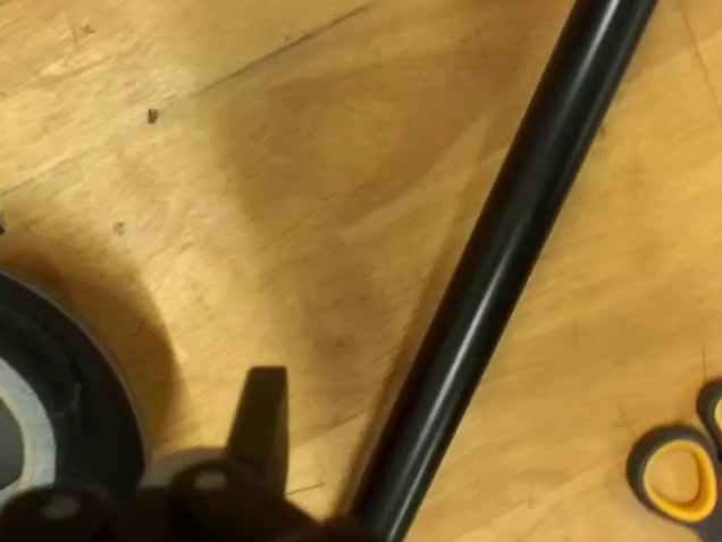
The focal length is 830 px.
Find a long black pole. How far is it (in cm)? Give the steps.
Location: (537, 181)
Edges: (495, 182), (559, 211)
Apparent size = √((559 − 495)² + (211 − 182)²) = 70 px
Physical size ≈ 2.7 cm
Depth = focal length × physical size / apparent size = 830 × 2.7 / 70 = 32.0 cm
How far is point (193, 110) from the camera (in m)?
0.33
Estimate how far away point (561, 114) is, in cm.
30.7
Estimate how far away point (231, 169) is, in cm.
34.0
